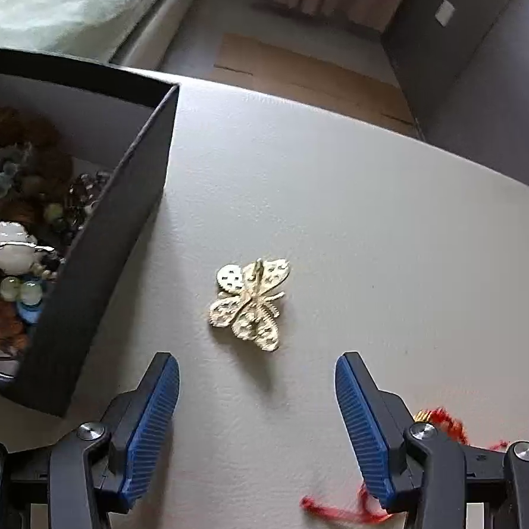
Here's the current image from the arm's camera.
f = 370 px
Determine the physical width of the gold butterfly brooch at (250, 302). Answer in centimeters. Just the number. 2.5
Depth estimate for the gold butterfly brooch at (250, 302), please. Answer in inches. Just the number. 5.9
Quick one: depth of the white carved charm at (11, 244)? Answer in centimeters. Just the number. 10.0
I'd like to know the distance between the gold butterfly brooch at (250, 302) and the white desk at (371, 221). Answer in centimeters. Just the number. 8.8
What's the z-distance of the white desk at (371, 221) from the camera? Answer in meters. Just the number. 0.193
